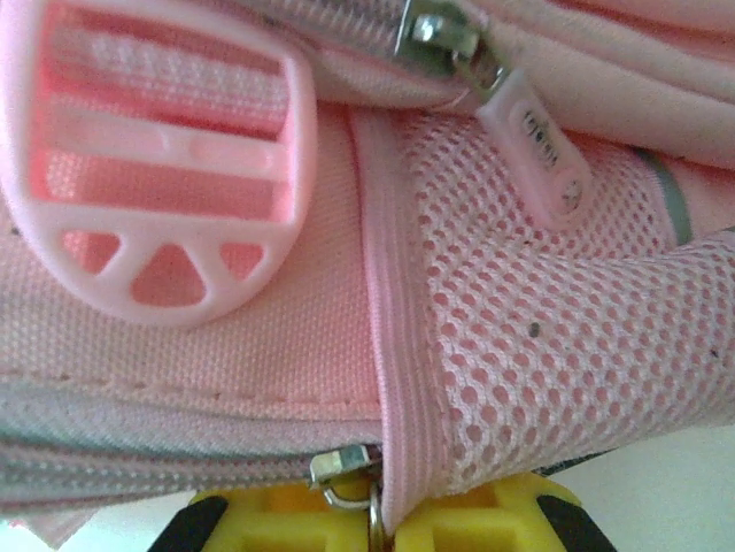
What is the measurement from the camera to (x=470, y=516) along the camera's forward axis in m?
0.06

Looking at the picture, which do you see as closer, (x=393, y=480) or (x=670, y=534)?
(x=393, y=480)

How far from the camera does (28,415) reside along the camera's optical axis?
0.168 feet

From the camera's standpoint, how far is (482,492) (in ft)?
0.22

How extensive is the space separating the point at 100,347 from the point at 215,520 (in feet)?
0.09

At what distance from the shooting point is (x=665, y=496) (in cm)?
15.0

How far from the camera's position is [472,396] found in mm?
63

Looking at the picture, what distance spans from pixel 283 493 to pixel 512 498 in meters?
0.03

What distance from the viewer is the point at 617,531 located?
0.15m

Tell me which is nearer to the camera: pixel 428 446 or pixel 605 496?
pixel 428 446

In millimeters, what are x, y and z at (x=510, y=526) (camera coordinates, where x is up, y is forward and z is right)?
(-31, 57, 18)

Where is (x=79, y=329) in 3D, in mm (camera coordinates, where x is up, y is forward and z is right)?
(-6, 54, -34)

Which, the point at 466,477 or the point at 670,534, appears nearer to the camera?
the point at 466,477

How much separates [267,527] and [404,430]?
0.02 m

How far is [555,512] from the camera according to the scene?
5.9cm

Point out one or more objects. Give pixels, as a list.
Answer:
- mesh pocket (540, 346)
- plastic buckle (162, 173)

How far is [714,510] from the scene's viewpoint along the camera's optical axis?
0.480ft
